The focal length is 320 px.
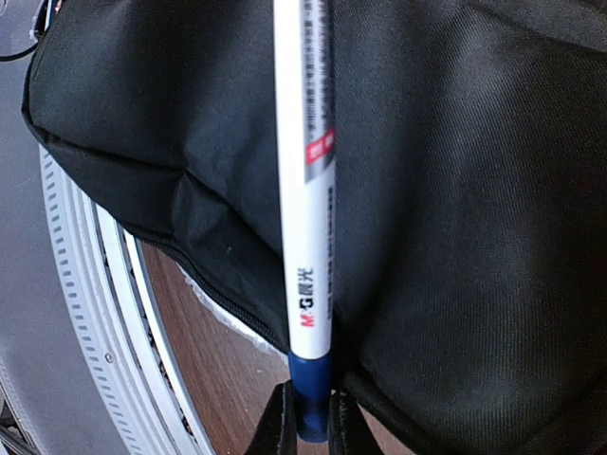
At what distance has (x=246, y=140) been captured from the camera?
12.1 cm

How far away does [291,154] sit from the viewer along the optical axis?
52 millimetres

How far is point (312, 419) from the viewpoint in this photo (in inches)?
3.21

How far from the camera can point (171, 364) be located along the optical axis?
9.03 inches

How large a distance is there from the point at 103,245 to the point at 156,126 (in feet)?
0.563

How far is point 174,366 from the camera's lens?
0.749 ft

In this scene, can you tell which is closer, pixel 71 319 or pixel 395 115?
pixel 395 115

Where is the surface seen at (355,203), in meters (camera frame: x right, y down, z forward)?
(0.016, -0.007, 0.107)

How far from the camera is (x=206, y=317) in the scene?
8.43 inches

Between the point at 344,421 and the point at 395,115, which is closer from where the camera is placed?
the point at 344,421

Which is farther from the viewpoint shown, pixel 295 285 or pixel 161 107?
pixel 161 107

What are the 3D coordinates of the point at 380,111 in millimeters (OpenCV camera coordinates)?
(23, -37, 97)

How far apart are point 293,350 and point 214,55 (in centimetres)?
10.6

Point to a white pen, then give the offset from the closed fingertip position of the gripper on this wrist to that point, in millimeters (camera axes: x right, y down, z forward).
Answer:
(308,190), offset (-2, -60, -38)

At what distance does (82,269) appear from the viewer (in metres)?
0.245

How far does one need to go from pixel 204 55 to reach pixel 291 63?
8.0cm

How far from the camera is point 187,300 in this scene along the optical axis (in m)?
0.217
